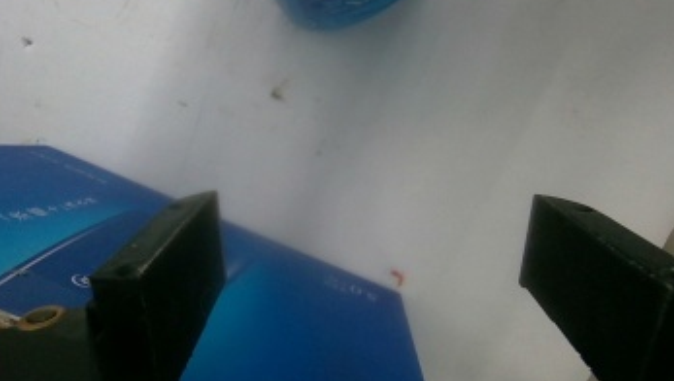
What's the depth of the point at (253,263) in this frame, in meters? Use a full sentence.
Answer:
Measured from the camera, the point at (253,263) is 0.217 m away.
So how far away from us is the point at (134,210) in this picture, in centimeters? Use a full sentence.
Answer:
Along the camera's viewing axis, the point at (134,210) is 21.3 cm out.
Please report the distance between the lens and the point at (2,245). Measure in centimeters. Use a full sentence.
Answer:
From the lens, the point at (2,245) is about 13.6 cm away.
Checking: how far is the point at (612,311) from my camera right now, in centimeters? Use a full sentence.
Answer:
From where the picture was taken, the point at (612,311) is about 7.6 cm away.
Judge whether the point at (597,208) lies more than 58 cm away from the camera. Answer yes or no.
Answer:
no
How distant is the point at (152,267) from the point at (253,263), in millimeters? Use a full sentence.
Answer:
The point at (253,263) and the point at (152,267) sit about 148 mm from each other.
